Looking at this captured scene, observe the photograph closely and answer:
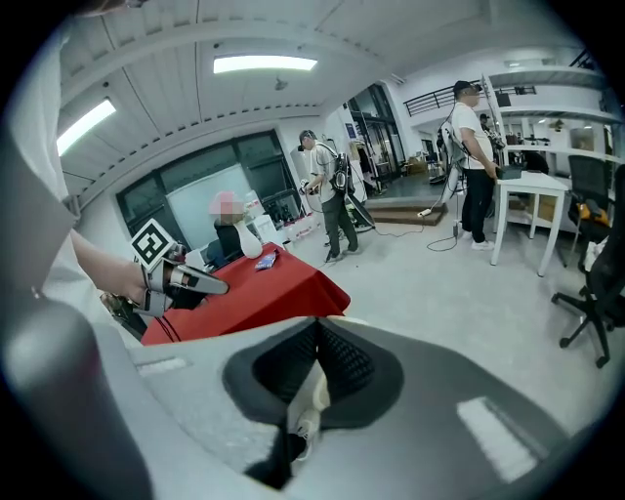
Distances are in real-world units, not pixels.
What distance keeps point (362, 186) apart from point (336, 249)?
212.2cm

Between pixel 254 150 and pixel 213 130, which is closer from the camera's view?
pixel 213 130

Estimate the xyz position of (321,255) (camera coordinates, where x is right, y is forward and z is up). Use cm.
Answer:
(7.5, 224.8, -13.9)

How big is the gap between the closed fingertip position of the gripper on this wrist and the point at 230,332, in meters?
0.346

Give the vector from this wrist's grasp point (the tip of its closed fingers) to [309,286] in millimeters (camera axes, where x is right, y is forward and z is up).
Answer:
(-15, 308, -63)

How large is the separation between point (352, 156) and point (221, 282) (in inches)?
146.70

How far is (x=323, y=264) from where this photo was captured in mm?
2020

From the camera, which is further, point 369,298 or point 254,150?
point 254,150

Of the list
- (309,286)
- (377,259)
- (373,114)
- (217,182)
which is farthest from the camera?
(373,114)

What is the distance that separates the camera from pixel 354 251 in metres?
2.043

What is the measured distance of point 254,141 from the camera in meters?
2.652

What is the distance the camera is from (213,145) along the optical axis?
226.4 cm

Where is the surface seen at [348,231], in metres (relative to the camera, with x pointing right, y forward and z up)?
(0.414, 1.929, 0.190)

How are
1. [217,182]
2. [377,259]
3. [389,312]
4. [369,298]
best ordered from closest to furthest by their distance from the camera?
[389,312] < [369,298] < [377,259] < [217,182]

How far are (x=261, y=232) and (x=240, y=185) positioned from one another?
119.7 centimetres

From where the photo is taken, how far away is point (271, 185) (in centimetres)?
302.2

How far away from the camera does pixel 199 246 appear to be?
245.4cm

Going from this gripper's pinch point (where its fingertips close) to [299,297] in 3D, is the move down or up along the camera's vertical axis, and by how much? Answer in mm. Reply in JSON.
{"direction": "down", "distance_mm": 91}

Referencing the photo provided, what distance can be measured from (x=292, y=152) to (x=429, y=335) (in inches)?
133.76

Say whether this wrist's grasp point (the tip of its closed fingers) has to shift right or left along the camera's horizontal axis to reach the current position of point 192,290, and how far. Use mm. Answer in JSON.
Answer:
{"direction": "left", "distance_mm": 219}

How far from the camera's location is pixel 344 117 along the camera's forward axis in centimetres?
326.3

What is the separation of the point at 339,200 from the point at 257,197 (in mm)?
1471

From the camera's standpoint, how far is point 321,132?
9.946 ft

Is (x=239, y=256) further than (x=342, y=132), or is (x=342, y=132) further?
(x=342, y=132)

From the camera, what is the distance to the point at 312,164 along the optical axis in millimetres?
1465

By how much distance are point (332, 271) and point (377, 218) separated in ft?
4.941

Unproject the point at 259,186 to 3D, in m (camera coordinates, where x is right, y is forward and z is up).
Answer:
(-1.216, 2.885, 1.273)
